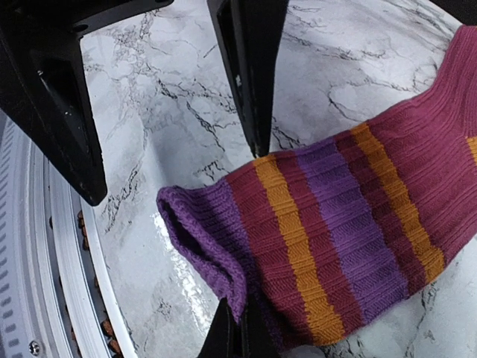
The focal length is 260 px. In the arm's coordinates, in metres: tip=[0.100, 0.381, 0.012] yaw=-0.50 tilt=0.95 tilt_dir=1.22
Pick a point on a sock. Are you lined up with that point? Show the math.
Sock: pixel (333, 229)
Going straight down, the gripper lands at: (238, 307)
Error right in the image ~ 0.042 m
Error up in the image ~ 0.030 m
Image right, in the arm's axes = (cos(yaw), sin(yaw)) = (cos(-0.50), sin(-0.50)) = (0.878, -0.479)
Image up, in the arm's axes = (-sin(yaw), cos(yaw)) = (0.479, 0.878)
Move = error right * image right + error up * image up = 0.042 * (0.878, -0.479) + 0.030 * (0.479, 0.878) = (0.051, 0.006) m
New position = tip + move = (0.100, 0.381) + (0.051, 0.006) = (0.151, 0.387) m
Length of the move = sqrt(0.051**2 + 0.006**2) = 0.051 m
Lined up (within 0.02 m)? 0.051 >= 0.02, so no
